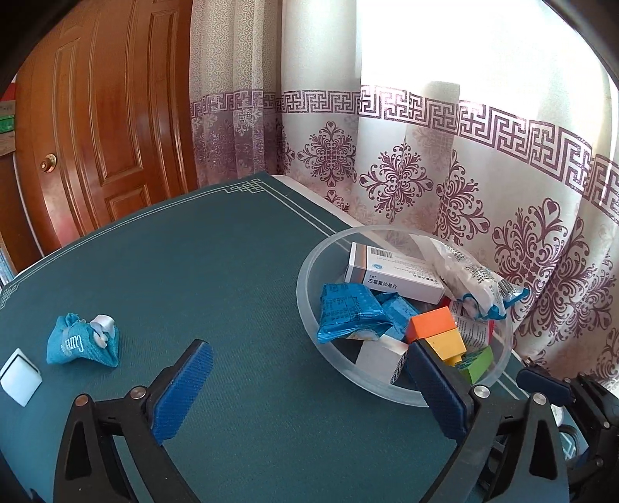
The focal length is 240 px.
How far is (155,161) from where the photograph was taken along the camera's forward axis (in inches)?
27.84

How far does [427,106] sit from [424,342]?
1.144 ft

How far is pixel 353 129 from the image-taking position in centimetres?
41.9

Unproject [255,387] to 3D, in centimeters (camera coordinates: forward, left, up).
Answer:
(16.9, 4.4, -9.1)

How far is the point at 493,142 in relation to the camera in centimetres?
17.7

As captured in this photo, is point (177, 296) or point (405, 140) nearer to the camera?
point (177, 296)

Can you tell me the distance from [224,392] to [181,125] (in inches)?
37.38

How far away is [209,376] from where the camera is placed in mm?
171

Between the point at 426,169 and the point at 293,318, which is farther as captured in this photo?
the point at 426,169

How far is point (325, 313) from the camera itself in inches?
6.50

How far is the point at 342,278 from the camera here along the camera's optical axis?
0.258 metres

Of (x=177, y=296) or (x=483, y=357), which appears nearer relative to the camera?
(x=483, y=357)

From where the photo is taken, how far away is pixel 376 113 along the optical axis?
0.256 meters

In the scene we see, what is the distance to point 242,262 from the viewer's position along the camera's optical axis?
11.09 inches

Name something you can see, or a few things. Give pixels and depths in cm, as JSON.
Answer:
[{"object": "table", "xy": [232, 271], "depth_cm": 26.9}]

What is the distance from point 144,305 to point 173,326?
0.056m

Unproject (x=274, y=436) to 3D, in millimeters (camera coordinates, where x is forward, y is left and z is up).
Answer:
(139, 26, -117)

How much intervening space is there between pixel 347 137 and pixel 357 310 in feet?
1.366
